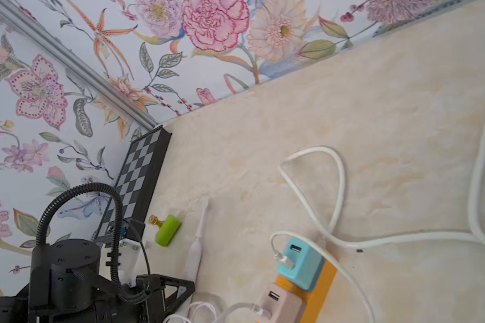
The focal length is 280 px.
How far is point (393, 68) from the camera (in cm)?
39.9
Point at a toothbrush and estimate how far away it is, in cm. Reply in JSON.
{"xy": [196, 254], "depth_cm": 49.8}
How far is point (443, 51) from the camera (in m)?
0.359
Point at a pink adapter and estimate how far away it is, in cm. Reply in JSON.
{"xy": [281, 310], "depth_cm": 27.7}
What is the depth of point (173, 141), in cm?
76.9
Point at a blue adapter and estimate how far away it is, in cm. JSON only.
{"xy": [300, 262], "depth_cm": 28.7}
